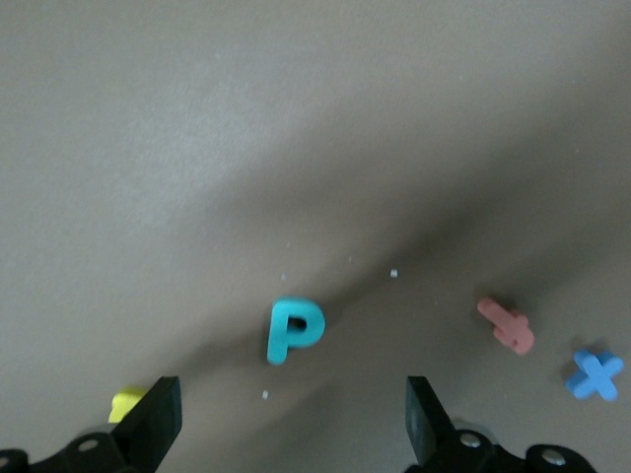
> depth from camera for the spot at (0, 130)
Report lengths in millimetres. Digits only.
162
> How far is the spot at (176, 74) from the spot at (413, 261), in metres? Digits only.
0.137
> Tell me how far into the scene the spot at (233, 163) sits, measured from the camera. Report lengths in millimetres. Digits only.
172
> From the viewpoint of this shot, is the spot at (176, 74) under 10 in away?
yes
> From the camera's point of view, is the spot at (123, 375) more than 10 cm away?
yes
